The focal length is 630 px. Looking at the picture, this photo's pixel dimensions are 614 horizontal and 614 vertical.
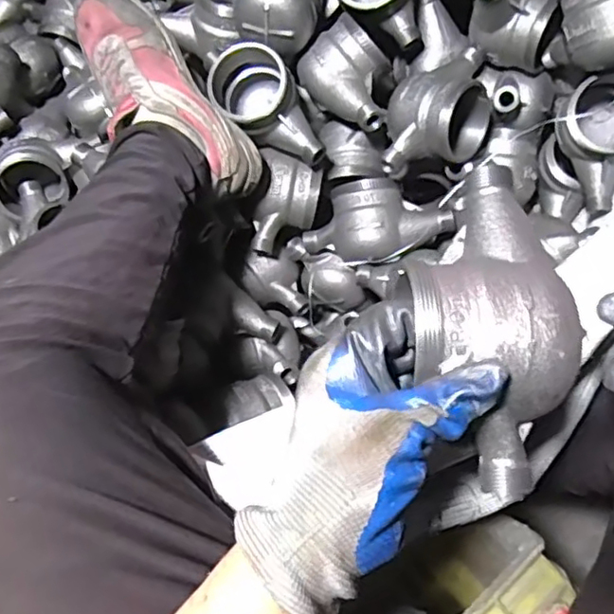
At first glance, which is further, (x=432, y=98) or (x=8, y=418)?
(x=432, y=98)

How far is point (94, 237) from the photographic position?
1.306 feet

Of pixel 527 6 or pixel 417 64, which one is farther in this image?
pixel 417 64

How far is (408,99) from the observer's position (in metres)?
0.598

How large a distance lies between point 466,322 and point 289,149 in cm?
39.6

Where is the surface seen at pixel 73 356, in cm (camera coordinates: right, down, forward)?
(-12.1, 2.6, 32.5)

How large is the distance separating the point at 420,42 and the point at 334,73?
104 mm

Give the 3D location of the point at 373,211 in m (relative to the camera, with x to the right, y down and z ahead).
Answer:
(0.068, -0.098, 0.642)

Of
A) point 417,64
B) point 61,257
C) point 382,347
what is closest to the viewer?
point 382,347

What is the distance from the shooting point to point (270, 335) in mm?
640

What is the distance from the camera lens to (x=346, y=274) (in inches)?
27.61

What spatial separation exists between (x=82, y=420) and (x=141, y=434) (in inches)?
1.63

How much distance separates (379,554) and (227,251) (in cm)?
46.5

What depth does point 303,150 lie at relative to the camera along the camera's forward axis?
62.0cm

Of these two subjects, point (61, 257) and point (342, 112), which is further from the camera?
point (342, 112)

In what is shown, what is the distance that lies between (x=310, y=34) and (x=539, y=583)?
0.523 metres

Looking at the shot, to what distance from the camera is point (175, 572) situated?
292 millimetres

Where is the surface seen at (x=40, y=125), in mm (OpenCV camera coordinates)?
(-316, -215, 742)

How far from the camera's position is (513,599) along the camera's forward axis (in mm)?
441

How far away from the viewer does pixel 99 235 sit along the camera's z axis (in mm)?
403

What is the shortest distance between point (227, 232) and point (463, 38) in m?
0.320

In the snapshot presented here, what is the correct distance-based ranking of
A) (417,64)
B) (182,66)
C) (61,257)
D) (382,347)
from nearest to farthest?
(382,347)
(61,257)
(182,66)
(417,64)

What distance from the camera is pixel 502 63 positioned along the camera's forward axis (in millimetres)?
640
